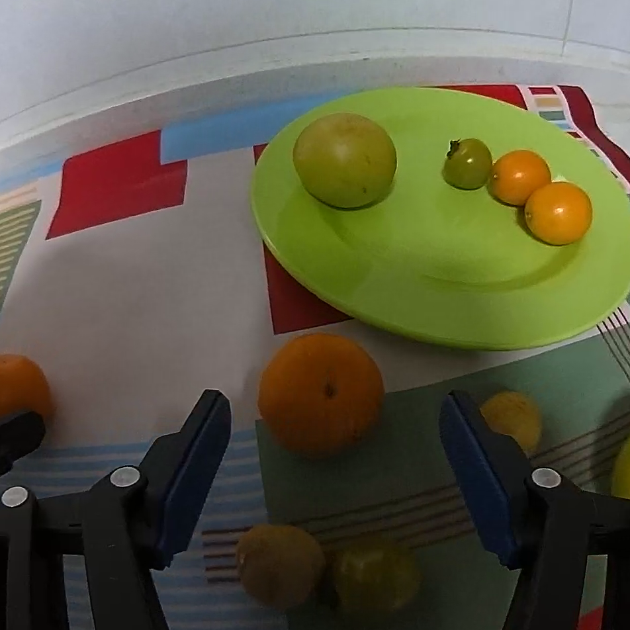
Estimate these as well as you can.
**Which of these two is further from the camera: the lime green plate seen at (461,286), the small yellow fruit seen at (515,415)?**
the lime green plate

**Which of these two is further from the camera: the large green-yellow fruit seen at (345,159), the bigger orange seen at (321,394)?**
the large green-yellow fruit

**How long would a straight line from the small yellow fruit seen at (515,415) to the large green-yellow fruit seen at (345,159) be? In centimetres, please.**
13.3 centimetres

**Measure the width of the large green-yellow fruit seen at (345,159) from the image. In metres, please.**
0.051 metres

